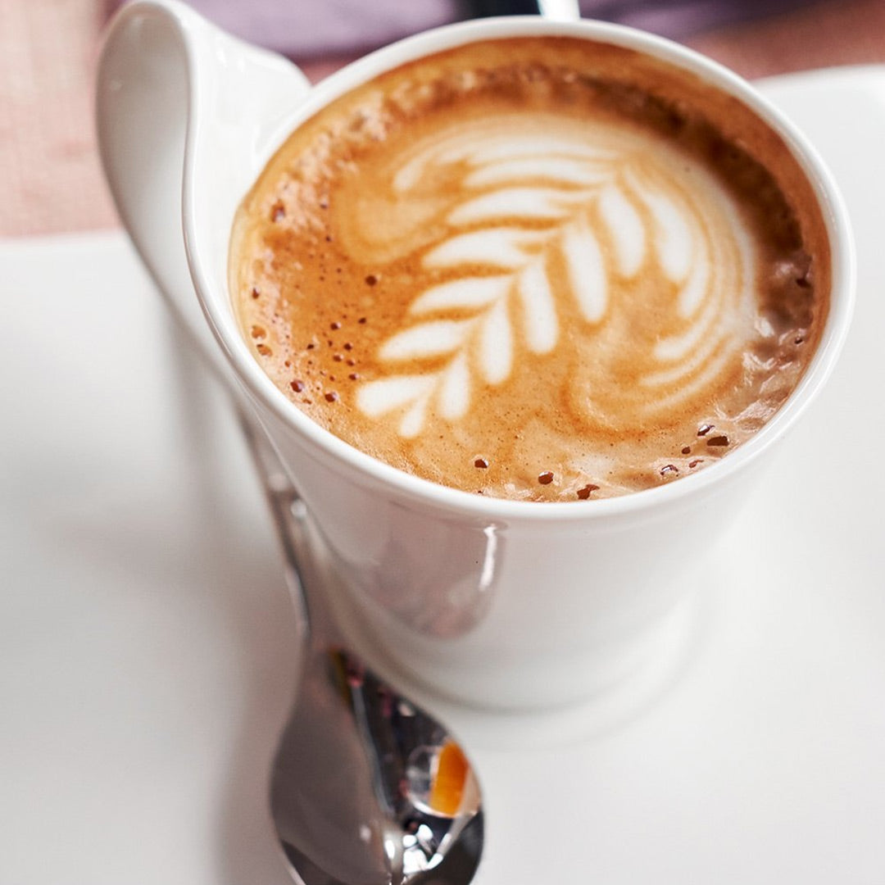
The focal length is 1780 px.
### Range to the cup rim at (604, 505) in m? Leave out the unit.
0.206

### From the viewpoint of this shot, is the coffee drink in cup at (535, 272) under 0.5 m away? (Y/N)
Y

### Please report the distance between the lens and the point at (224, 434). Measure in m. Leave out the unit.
0.286

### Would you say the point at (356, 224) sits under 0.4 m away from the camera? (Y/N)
Y

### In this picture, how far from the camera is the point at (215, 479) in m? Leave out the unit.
0.281

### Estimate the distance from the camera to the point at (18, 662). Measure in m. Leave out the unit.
0.258

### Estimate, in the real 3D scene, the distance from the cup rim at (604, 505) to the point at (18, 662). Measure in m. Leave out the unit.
0.099

